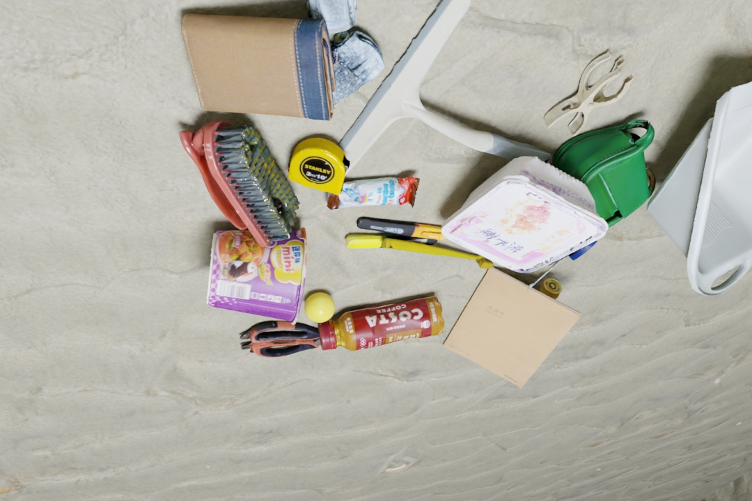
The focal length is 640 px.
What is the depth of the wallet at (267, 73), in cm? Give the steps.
Edges: (188, 62), (333, 69)
Physical span: about 12.1 cm
Span in the image = sqrt((333 - 188)^2 + (69 - 62)^2) = 145 px
Depth = focal length * physical span / span in the image = 640 * 12.1 / 145 = 53.4 cm
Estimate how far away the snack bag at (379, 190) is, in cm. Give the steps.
Edges: (328, 194), (416, 190)
Physical span: about 9.9 cm
Span in the image = sqrt((416 - 328)^2 + (194 - 190)^2) = 88 px
Depth = focal length * physical span / span in the image = 640 * 9.9 / 88 = 72.0 cm
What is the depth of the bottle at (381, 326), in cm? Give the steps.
Edges: (319, 336), (442, 314)
Physical span: about 17.8 cm
Span in the image = sqrt((442 - 319)^2 + (336 - 314)^2) = 125 px
Depth = focal length * physical span / span in the image = 640 * 17.8 / 125 = 91.1 cm
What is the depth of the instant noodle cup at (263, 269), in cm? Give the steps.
Edges: (209, 274), (305, 274)
Physical span: about 10.8 cm
Span in the image = 305 - 209 = 96 px
Depth = focal length * physical span / span in the image = 640 * 10.8 / 96 = 72.0 cm
